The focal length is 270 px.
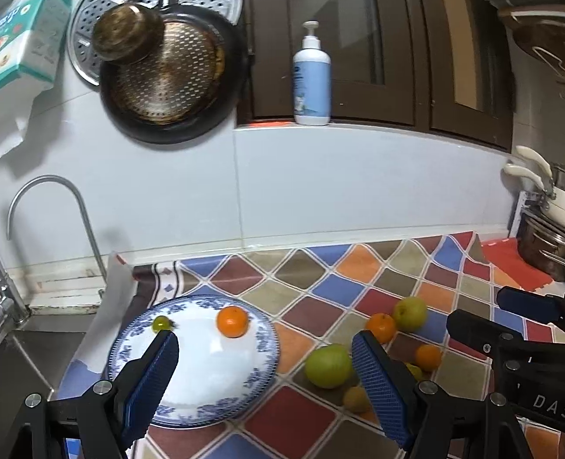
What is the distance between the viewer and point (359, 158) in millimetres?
442

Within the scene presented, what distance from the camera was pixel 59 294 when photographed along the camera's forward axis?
15.75 inches

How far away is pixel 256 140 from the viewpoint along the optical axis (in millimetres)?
404

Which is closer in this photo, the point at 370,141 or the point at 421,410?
the point at 421,410

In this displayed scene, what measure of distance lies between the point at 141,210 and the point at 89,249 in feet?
0.467

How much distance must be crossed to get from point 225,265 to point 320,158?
238mm

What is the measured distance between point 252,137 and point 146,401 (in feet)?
1.278

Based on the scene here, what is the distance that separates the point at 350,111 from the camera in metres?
0.475

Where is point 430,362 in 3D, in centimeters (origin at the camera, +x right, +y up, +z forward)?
(17.5, -14.7, 25.0)

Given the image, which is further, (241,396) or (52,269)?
(52,269)

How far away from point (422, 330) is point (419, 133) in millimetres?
377

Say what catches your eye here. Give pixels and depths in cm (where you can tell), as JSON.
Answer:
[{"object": "soap bottle", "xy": [312, 79], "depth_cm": 38.4}, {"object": "green apple", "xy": [327, 366], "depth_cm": 23.9}, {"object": "small green fruit", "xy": [161, 324]}, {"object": "blue-and-white plate", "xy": [259, 372], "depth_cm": 26.2}]

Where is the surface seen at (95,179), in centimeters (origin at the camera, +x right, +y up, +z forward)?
(-31.2, 9.5, 37.2)

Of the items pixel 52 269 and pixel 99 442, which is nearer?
pixel 99 442

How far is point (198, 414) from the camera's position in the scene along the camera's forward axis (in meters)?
0.208

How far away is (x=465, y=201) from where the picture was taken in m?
0.517

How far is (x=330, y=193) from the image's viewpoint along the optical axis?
46.0 centimetres

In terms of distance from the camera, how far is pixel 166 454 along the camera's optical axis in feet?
0.551
